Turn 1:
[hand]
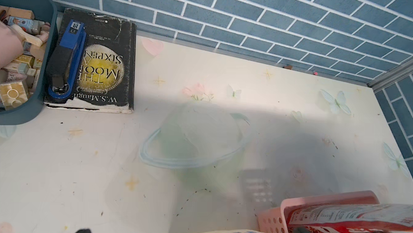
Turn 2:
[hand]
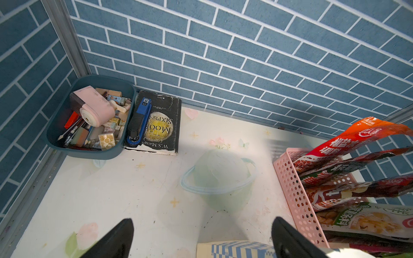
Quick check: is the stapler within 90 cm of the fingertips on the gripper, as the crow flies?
yep
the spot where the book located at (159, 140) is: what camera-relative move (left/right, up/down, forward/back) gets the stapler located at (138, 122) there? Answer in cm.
right by 4.4 cm, down by 4.9 cm, forward by 4.8 cm
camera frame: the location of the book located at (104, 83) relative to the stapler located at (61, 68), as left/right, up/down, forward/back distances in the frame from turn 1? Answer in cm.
right by 4.0 cm, down by 1.4 cm, forward by 7.0 cm
